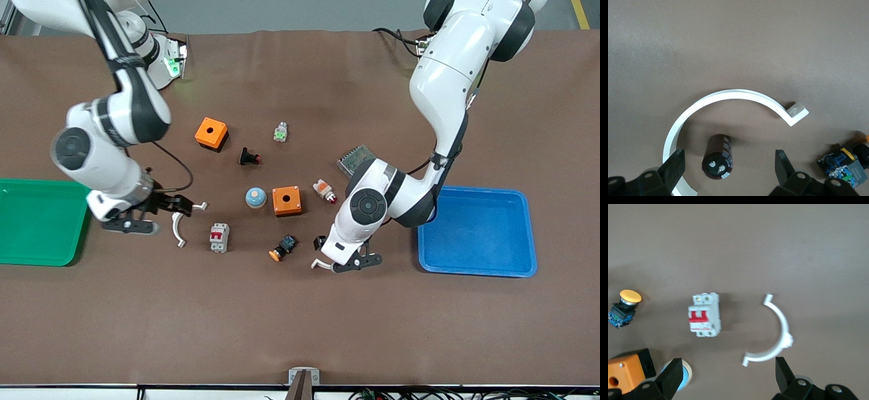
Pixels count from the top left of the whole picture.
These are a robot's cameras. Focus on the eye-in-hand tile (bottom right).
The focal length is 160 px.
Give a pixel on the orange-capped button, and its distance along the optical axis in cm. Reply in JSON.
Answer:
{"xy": [624, 306], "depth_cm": 31.7}

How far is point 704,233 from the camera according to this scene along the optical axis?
305 millimetres

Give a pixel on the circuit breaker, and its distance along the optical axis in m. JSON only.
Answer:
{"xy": [705, 315], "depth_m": 0.261}

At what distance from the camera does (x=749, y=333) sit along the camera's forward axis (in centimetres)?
32.1

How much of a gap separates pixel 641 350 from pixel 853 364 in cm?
44.2

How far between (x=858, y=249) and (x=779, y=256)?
137 millimetres

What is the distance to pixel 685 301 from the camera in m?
0.329

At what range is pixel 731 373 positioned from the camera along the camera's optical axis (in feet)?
1.107

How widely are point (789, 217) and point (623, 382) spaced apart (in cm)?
44.3

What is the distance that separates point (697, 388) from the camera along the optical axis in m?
0.352

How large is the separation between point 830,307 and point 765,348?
14.7cm

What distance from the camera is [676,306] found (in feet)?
1.090

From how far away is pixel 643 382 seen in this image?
105 millimetres

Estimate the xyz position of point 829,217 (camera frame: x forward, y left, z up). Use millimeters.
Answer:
(276, -158, 150)

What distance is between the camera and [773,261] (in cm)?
29.7

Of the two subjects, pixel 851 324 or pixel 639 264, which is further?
pixel 639 264

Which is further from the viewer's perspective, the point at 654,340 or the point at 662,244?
the point at 654,340

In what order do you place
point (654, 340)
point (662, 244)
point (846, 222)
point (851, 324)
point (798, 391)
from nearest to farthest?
point (798, 391) → point (846, 222) → point (851, 324) → point (662, 244) → point (654, 340)

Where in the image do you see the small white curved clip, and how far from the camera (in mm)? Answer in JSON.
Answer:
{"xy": [786, 339], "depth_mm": 299}

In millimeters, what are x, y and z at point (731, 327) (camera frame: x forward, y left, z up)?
(324, 17, -51)
